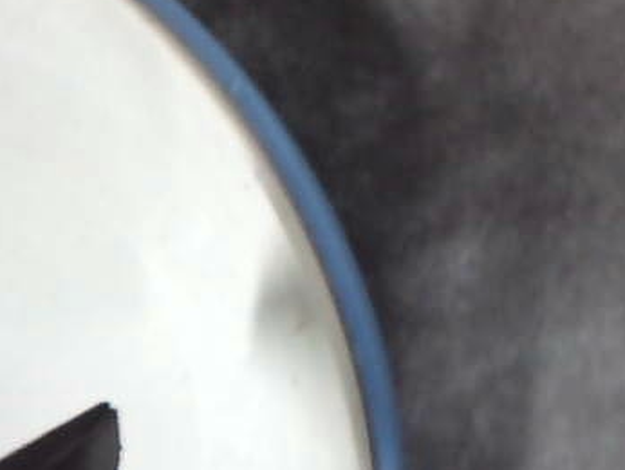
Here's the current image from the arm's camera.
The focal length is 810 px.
sideways move to the white plate at column 51, row 226: Left 2.5in.
required vertical gripper shift to the white plate at column 51, row 226, wrist frame: Up 0.7in.
the white plate at column 51, row 226 forward separation from the jaw tips along the gripper's pointing direction: 1.6in.
